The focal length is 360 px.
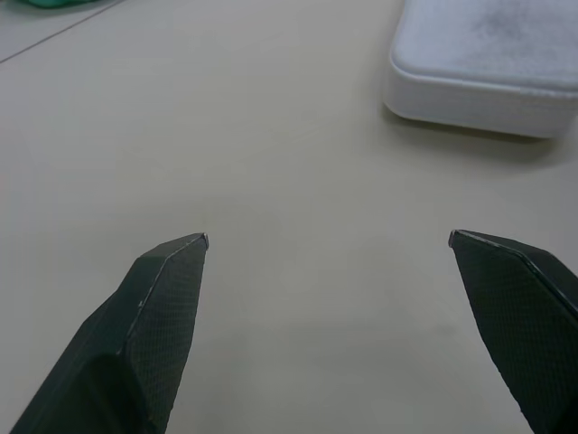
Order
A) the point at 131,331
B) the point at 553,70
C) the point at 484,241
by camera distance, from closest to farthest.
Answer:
1. the point at 131,331
2. the point at 484,241
3. the point at 553,70

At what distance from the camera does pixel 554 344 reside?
6.2cm

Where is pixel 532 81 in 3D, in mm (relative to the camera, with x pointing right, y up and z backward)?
(100, 56, -144)

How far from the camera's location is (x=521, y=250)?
7.4cm

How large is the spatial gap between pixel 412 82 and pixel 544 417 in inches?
5.40

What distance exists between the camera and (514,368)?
0.240ft

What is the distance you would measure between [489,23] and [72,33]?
0.307 meters

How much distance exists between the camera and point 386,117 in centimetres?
18.8

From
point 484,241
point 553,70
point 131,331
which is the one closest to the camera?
point 131,331

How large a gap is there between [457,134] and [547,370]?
0.451 feet

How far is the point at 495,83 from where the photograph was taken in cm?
14.8

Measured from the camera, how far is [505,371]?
76mm

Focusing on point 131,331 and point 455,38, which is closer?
point 131,331

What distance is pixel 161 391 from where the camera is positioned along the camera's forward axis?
65 millimetres

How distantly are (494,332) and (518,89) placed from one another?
4.48 inches

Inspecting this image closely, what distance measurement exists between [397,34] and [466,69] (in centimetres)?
4.2

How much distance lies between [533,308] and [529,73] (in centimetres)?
12.3

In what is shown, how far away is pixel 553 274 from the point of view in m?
0.066

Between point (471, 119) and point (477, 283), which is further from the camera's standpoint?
point (471, 119)

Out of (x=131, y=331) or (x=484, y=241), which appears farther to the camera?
(x=484, y=241)

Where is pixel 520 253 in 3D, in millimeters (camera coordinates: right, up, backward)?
(48, -7, -73)

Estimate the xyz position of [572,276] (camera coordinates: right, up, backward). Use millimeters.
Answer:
(53, -11, -66)

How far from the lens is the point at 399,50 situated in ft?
0.543
